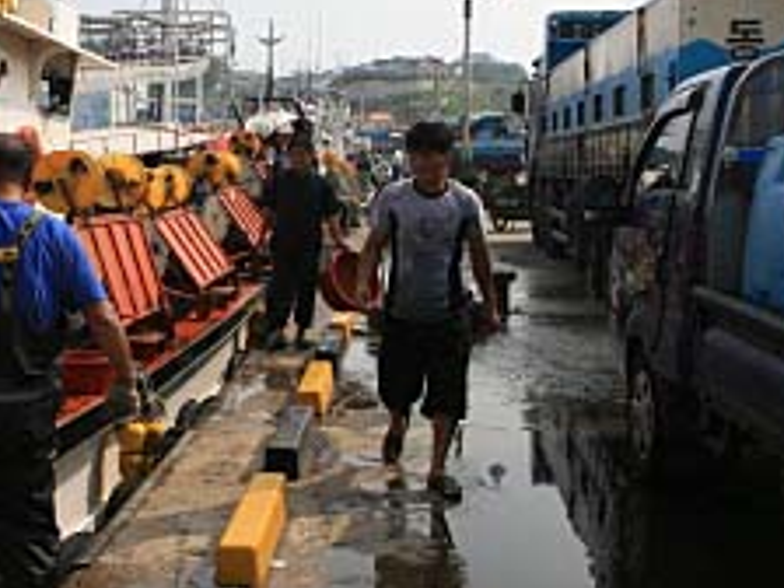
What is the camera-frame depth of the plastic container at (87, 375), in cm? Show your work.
Opposite edges: (61, 372), (112, 372)
Actual span parallel to the image plane ≈ 27.5 cm
Span in pixels = 112 − 61 = 51 px
Focal length ≈ 1250 px
Distance = focal length × actual span / span in pixels = 1250 × 27.5 / 51 = 674.0 cm
